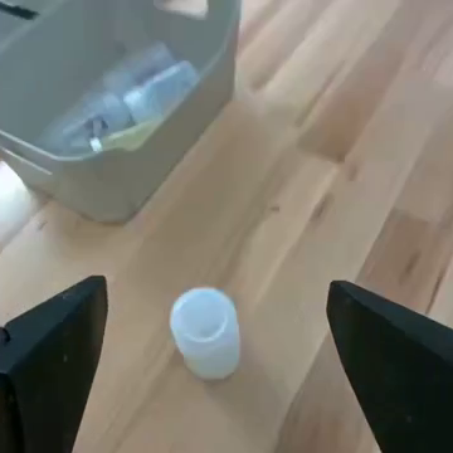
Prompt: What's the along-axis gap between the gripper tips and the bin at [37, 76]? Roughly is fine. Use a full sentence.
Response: Along where the gripper points, the separation between its tips and the bin is 26 cm.

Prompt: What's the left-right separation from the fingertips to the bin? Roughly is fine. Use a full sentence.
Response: To be in line with the bin, the fingertips should slide 13 cm left.

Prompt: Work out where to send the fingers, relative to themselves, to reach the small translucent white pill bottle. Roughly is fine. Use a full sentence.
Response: Measured from the fingertips in the gripper frame, the small translucent white pill bottle lies 0 cm left, 5 cm down and 7 cm forward.

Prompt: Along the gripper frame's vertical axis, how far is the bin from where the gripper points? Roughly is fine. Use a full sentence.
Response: On the wrist cam picture, the bin is away from where the fingers aim, vertically, by 6 cm up.

